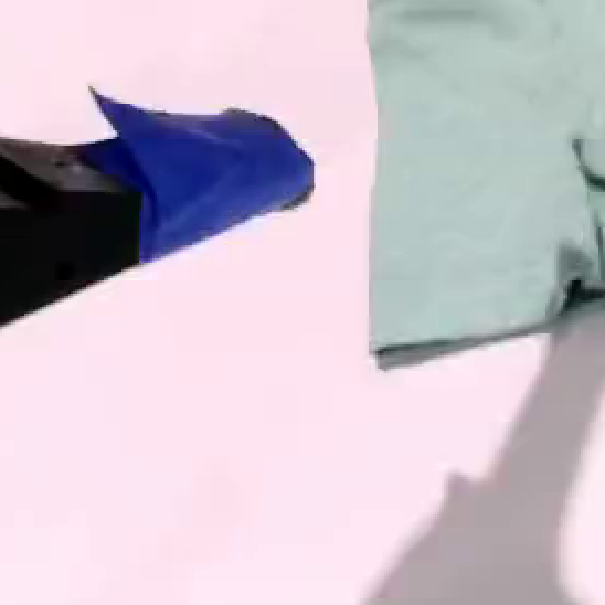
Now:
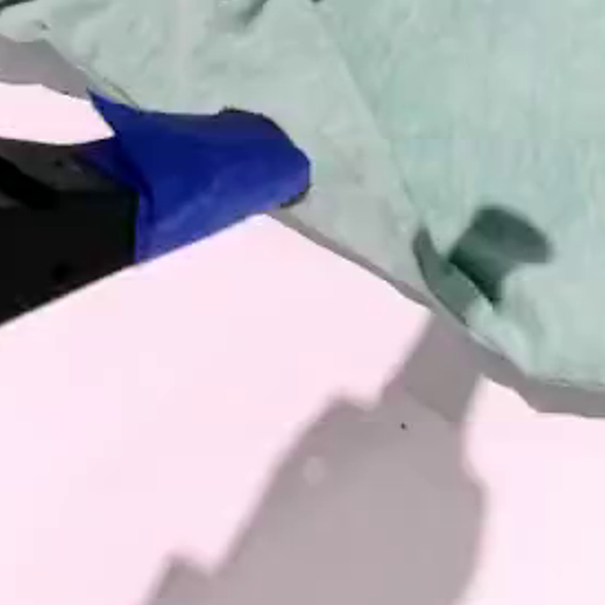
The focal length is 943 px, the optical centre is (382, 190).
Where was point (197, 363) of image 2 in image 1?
out of view
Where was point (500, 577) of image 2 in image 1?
out of view
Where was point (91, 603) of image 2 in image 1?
out of view
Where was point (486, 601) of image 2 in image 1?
out of view
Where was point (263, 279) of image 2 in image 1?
out of view
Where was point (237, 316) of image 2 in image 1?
out of view
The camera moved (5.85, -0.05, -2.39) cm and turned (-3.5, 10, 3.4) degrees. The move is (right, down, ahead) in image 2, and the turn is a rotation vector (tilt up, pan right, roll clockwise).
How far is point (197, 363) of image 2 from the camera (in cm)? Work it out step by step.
Same point in image 1: out of view, so can't triangulate
Depth by eye ≈ 18.1 cm
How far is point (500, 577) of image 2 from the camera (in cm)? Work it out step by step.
Same point in image 1: out of view, so can't triangulate
Depth by eye ≈ 14.4 cm
